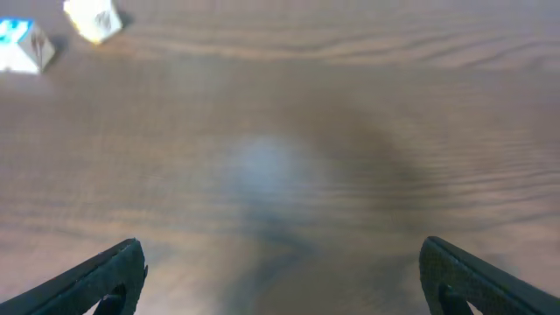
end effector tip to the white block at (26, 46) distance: 11.2in
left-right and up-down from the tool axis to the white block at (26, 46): left by 8.4in, up by 2.2in
